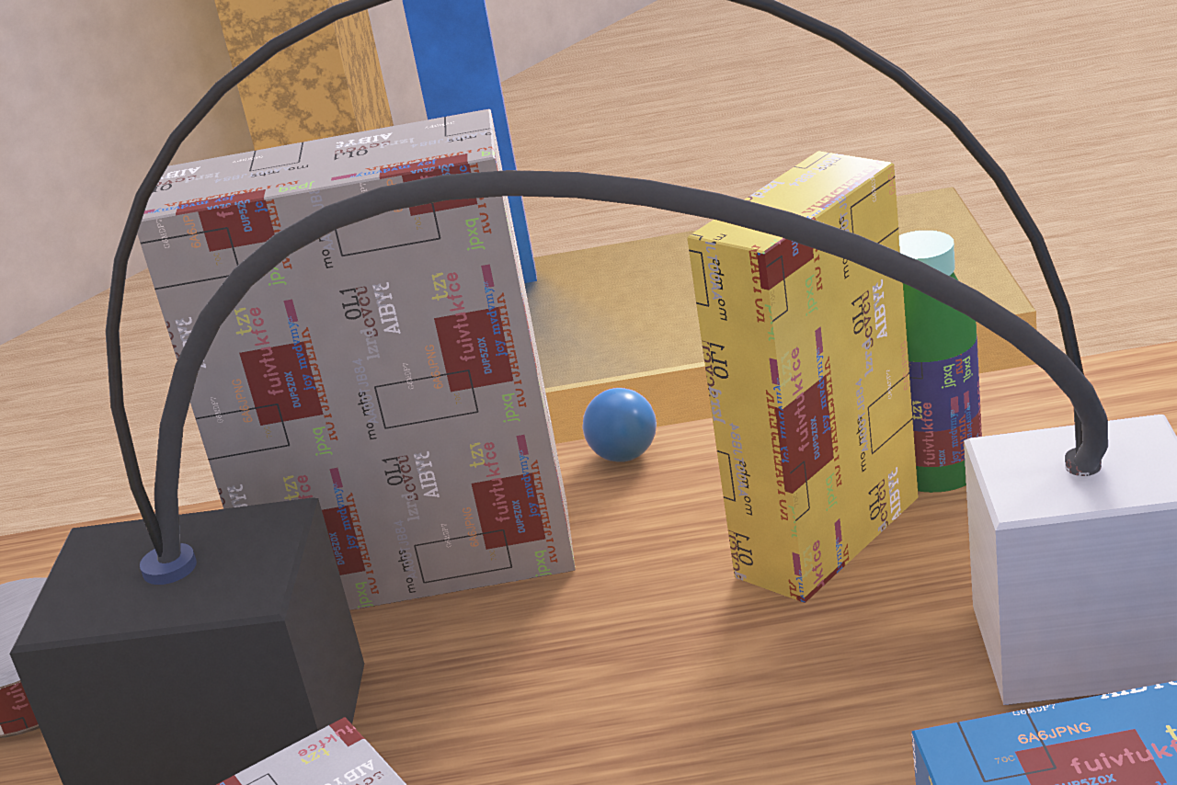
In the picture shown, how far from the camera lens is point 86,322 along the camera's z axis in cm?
315.7

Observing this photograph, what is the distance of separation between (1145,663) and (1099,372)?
26.2 cm

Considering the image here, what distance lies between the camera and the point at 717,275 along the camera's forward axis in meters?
0.708

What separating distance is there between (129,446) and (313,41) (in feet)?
8.140

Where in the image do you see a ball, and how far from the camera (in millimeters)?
(619, 425), 877 millimeters

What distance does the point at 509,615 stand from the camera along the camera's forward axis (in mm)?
798

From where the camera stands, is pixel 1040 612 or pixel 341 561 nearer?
pixel 1040 612

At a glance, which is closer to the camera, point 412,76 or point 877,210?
point 877,210

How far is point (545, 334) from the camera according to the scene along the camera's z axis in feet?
7.193

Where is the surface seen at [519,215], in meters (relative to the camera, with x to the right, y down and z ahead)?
(-0.094, -0.240, 2.288)

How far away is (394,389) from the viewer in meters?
0.765

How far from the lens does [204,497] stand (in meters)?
2.528

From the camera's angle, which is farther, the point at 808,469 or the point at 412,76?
the point at 412,76

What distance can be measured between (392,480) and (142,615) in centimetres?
15.1

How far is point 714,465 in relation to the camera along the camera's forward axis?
34.82 inches

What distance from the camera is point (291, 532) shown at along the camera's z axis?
0.711 metres

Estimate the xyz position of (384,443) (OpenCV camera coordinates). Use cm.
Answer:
(-9.4, 2.4, 77.8)

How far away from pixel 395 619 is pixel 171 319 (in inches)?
7.14
